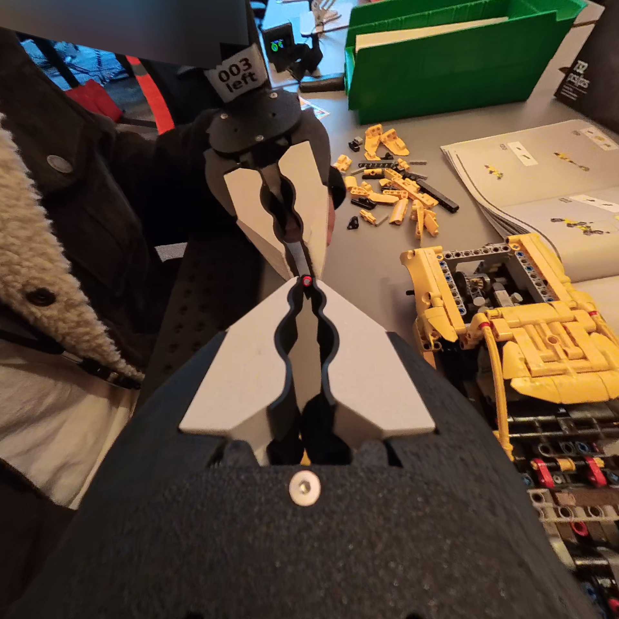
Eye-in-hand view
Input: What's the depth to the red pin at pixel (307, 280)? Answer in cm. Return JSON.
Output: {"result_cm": 13.8}
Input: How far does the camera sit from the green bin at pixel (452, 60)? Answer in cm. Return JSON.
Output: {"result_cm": 36.8}
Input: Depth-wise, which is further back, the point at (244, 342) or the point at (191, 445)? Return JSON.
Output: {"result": "point at (244, 342)"}
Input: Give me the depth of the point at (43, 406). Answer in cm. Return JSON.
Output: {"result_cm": 20.4}
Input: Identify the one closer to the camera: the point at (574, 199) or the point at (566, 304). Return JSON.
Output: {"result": "point at (566, 304)"}
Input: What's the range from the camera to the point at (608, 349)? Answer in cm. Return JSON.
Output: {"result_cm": 15.2}
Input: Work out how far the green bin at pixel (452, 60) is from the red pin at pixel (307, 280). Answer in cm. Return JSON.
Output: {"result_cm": 45.7}
